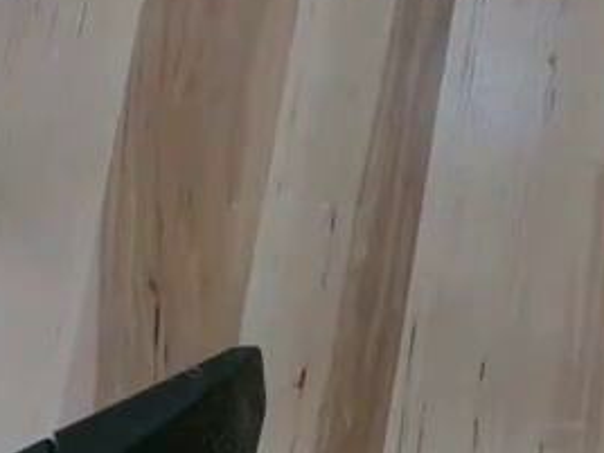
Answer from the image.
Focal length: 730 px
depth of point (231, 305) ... 21.0cm
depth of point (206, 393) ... 9.3cm
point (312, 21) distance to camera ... 21.9cm
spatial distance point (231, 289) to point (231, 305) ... 0.4cm
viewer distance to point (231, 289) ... 21.1cm
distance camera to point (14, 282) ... 22.1cm
